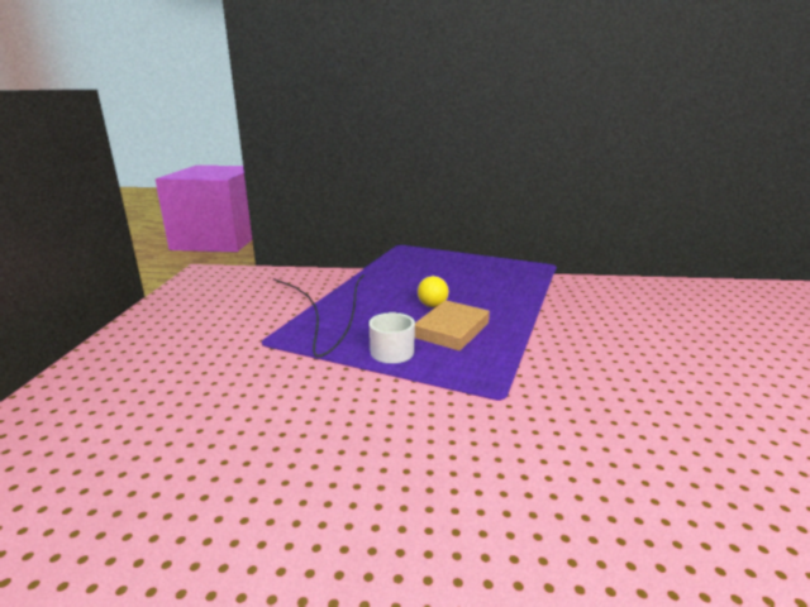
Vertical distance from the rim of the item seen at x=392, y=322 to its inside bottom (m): 0.031
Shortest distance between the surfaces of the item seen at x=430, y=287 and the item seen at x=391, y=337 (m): 0.087
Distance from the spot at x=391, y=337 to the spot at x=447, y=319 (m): 0.095
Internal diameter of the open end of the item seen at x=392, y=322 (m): 0.042
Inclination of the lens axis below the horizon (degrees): 24
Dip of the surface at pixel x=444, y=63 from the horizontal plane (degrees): 90
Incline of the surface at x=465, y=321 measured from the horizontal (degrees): 1
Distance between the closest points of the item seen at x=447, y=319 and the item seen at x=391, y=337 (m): 0.016
